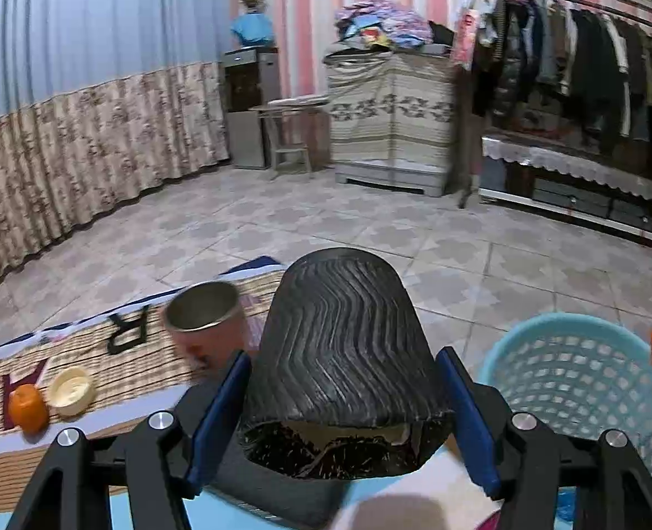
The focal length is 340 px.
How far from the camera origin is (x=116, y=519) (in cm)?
16.8

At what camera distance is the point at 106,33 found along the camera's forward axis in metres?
1.590

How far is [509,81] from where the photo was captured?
1352 millimetres

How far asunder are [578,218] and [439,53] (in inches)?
48.29

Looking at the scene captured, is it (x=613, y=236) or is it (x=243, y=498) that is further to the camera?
(x=613, y=236)

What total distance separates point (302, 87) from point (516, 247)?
2.070 m

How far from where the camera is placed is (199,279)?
4.396ft

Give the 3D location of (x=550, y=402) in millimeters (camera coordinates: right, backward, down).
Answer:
(288, -345, 177)

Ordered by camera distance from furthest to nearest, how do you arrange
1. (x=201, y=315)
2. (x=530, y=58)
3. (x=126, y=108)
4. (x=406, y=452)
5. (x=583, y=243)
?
(x=126, y=108), (x=583, y=243), (x=530, y=58), (x=201, y=315), (x=406, y=452)

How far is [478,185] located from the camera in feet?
6.644

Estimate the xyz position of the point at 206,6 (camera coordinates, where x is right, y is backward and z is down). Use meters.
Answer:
(-1.047, -2.162, -2.194)

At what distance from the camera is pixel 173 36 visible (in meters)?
2.048

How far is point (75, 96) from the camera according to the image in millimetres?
1615

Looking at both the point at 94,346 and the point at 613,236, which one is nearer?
the point at 94,346

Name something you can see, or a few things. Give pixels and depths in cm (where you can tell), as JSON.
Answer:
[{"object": "light blue basket", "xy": [590, 393], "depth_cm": 30.4}, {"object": "small cream bowl", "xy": [72, 390], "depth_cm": 27.4}, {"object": "black ribbed paper cup", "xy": [342, 354], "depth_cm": 9.1}, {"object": "pink cup", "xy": [206, 321]}]

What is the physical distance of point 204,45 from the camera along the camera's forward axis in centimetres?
231.8

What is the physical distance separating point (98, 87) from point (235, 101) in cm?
117.5

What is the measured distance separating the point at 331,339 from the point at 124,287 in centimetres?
152.8
